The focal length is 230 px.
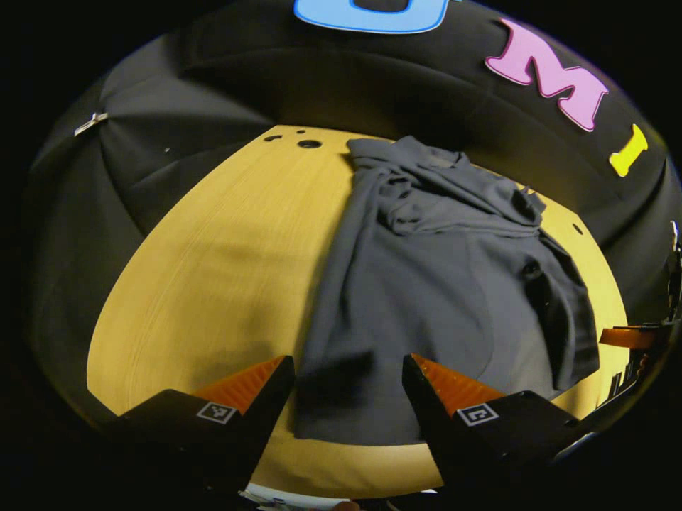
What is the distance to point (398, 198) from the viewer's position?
0.28 meters

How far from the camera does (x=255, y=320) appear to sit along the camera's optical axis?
18.9 cm

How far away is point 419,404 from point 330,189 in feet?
1.05

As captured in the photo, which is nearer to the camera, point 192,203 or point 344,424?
point 344,424

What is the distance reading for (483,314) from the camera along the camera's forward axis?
20.4cm

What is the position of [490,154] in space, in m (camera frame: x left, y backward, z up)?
(-0.383, -0.441, 0.303)

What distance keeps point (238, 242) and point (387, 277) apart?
175mm

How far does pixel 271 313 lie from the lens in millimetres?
196

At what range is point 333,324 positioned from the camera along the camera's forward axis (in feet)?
0.63

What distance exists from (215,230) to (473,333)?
0.33 meters

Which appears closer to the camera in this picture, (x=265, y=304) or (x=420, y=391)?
(x=420, y=391)

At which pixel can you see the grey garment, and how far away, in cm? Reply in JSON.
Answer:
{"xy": [436, 284], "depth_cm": 22.6}

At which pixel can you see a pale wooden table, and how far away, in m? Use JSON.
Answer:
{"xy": [202, 270], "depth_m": 0.216}

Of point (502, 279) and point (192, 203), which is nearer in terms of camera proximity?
point (502, 279)

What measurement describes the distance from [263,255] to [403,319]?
0.536 feet

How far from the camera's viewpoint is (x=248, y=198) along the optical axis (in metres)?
0.30

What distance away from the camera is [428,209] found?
302 mm

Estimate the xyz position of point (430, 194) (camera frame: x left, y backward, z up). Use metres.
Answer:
(-0.144, -0.334, 0.112)

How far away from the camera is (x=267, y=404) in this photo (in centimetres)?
8.4
